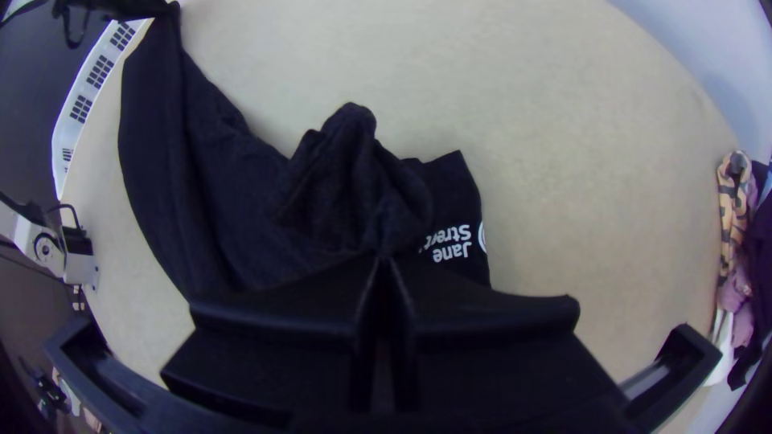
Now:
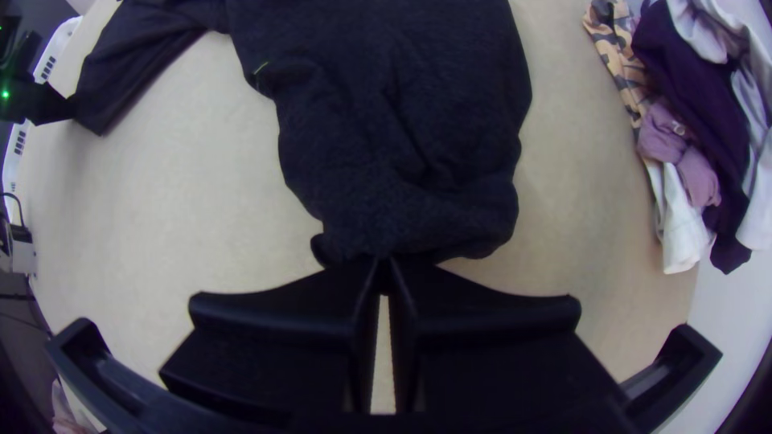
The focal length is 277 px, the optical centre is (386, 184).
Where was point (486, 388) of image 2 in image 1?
on the gripper
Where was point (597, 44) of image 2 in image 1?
[721, 196]
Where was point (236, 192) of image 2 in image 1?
hidden
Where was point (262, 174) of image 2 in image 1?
hidden
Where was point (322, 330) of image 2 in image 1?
on the gripper
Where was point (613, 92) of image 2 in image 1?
[717, 242]
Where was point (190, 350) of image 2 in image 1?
on the gripper
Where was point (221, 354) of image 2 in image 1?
on the gripper
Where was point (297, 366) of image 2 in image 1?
on the gripper
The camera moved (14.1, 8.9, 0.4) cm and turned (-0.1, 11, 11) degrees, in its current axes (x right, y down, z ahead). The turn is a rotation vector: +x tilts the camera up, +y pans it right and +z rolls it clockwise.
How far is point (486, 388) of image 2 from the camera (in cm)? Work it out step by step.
In image 1: it moves with the camera, so can't triangulate
Depth: about 2.9 cm
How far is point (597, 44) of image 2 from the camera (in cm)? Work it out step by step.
In image 1: (721, 196)
Lens distortion: too large to triangulate
Depth: about 20.1 cm
